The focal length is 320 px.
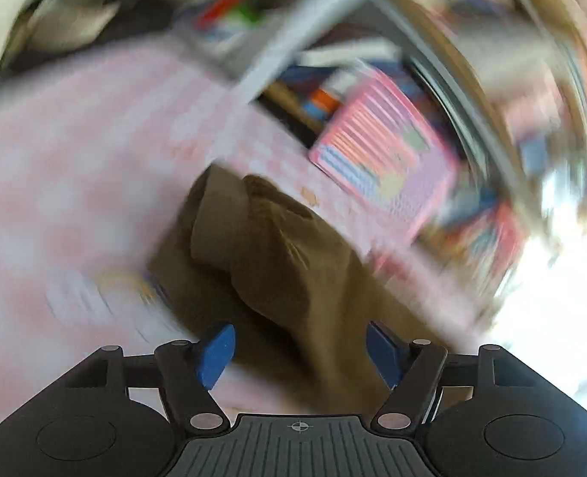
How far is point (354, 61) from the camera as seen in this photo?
1.524ft

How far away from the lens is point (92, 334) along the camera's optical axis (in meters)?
0.145

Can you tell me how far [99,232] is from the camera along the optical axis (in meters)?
0.185

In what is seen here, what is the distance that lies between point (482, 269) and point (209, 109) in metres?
0.823

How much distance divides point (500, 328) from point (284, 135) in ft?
2.542

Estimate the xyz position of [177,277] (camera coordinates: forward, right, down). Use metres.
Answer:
(0.211, -0.080, 0.027)

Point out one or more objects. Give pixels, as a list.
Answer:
- brown garment [283, 255]

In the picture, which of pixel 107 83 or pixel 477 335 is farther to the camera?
pixel 477 335

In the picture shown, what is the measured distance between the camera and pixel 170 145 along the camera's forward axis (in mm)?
290

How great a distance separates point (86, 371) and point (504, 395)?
11.4cm

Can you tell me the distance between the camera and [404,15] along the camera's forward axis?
47.9 centimetres

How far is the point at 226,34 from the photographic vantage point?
481 millimetres

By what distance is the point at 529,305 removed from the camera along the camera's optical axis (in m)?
0.763

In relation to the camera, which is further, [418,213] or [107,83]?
[418,213]

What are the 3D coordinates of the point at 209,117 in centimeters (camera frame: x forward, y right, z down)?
(37.6, -10.7, -15.4)

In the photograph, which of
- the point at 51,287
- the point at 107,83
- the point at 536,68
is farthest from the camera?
the point at 536,68

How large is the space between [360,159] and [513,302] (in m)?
0.712

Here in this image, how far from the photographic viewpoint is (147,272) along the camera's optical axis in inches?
7.71
